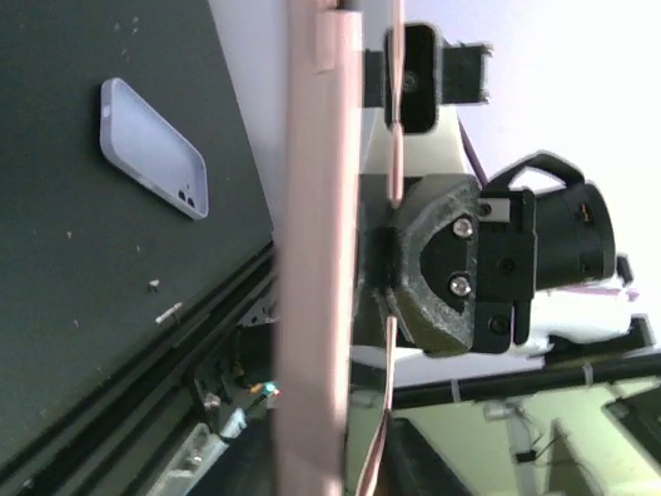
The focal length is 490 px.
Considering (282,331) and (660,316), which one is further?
(660,316)

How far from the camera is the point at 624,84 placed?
0.664 metres

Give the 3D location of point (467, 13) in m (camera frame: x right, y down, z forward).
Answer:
(0.186, -0.318, 0.681)

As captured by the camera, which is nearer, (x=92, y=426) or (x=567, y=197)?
(x=567, y=197)

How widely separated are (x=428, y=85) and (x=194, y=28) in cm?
50.7

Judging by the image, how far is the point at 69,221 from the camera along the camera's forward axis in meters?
0.336

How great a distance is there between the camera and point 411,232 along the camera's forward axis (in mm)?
131

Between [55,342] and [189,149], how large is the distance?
0.869ft

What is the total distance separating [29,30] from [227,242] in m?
0.292

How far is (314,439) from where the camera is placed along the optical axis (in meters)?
0.079

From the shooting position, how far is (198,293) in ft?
1.605

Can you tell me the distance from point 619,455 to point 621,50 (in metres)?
2.583

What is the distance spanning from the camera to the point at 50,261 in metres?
0.311

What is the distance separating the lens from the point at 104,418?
329 mm

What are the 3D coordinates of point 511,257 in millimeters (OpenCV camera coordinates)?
(72, 4, 197)

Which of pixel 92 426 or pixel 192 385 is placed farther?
pixel 192 385

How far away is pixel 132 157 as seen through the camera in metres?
0.409

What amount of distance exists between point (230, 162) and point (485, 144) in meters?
0.363

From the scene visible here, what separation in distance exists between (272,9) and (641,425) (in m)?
0.836

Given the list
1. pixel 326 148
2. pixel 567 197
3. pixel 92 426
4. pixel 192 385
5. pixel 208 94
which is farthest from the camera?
pixel 208 94

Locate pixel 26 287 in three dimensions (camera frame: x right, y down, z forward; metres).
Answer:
(-0.182, 0.024, 0.290)

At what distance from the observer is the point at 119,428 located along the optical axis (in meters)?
0.339

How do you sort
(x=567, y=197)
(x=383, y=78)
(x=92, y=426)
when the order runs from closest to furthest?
1. (x=383, y=78)
2. (x=567, y=197)
3. (x=92, y=426)
